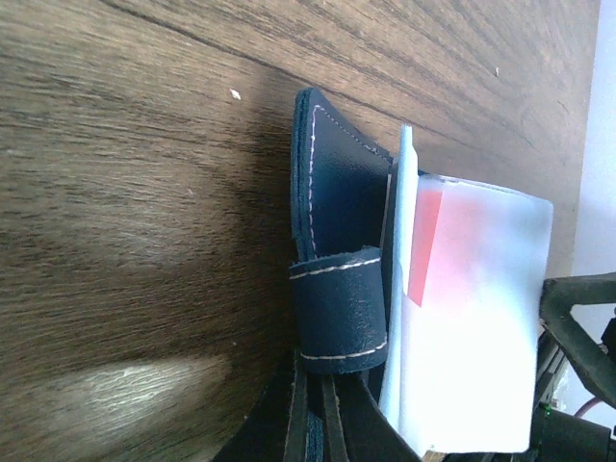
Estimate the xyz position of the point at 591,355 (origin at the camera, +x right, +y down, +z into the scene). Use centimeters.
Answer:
(11.2, 4.9, 15.0)

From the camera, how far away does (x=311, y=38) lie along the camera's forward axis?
0.336ft

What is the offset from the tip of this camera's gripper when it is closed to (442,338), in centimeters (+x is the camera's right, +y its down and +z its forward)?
(4.6, 0.2, 3.9)

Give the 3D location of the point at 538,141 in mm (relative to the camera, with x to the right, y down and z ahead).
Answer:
(196, -80, 323)

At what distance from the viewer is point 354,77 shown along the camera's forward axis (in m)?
0.119

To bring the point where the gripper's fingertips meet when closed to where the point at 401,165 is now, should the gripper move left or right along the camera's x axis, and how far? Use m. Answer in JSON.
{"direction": "right", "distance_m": 0.022}

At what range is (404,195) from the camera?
0.310ft

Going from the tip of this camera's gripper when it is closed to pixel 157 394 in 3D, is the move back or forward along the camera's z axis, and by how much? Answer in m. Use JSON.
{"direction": "back", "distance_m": 0.017}

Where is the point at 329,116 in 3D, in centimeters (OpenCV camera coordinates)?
(0.4, -2.9, 9.3)

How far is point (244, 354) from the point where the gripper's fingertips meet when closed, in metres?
0.018

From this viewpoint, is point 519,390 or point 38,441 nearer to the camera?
point 38,441

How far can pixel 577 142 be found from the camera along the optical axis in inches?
19.32

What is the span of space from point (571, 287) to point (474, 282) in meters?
0.043

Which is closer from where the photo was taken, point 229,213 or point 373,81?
point 229,213

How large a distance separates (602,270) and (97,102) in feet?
2.307

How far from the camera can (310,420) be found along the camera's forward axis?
0.085 metres

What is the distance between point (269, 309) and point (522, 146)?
0.264 meters

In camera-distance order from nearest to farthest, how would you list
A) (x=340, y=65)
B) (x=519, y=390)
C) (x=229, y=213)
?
(x=229, y=213)
(x=340, y=65)
(x=519, y=390)

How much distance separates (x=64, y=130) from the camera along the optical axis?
0.061 meters

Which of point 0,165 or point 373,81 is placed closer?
point 0,165

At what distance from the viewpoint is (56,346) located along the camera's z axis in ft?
0.207

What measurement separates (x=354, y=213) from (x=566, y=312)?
10.3cm

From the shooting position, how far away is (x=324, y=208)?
3.62 inches

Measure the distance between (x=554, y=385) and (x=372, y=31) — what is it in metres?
0.449

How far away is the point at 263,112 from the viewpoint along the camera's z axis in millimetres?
92

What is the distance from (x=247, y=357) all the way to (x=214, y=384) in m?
0.011

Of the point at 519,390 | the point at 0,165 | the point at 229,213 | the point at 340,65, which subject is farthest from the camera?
the point at 519,390
